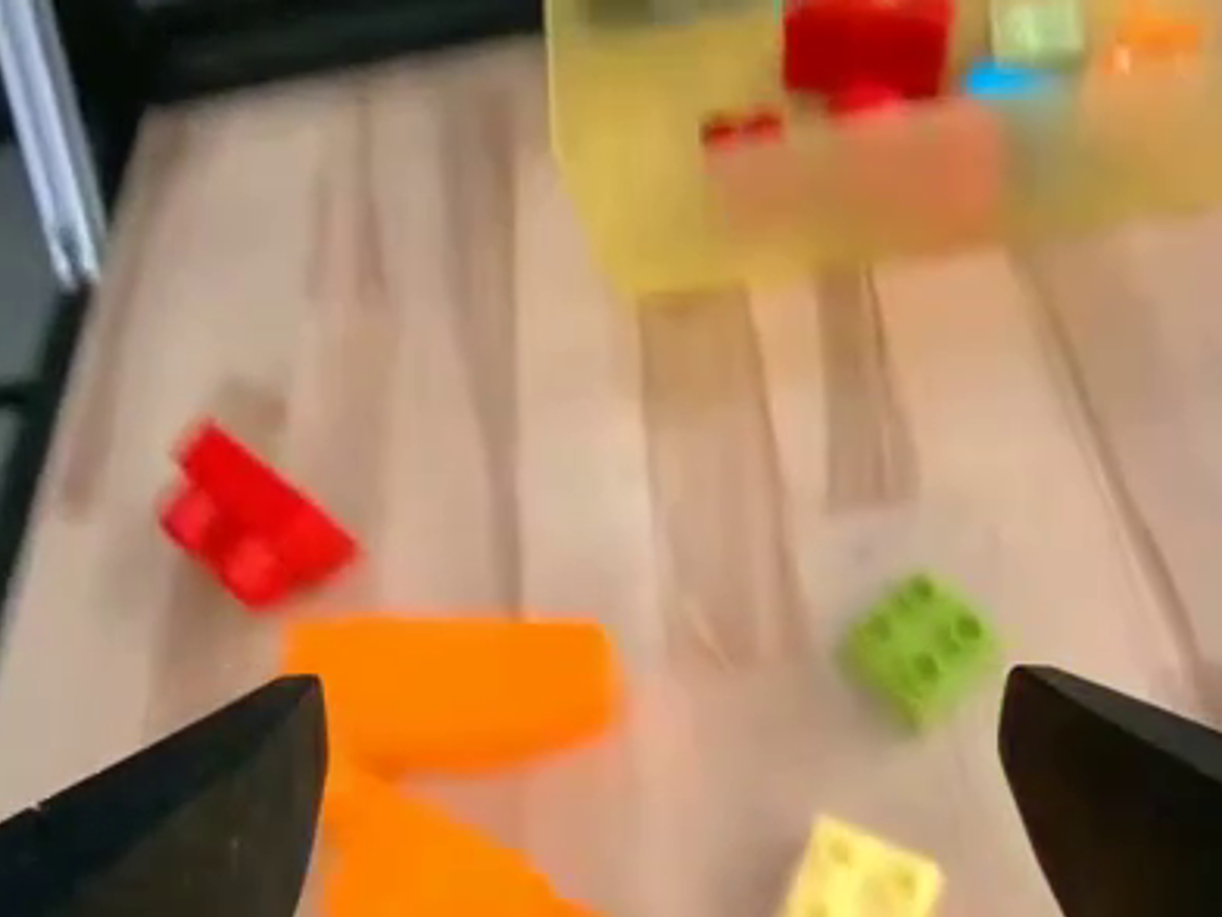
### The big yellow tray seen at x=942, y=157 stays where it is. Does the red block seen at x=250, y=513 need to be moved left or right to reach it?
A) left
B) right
B)

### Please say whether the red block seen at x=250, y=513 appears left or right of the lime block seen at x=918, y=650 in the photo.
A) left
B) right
A)

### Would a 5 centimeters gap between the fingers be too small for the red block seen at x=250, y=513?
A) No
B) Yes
A)

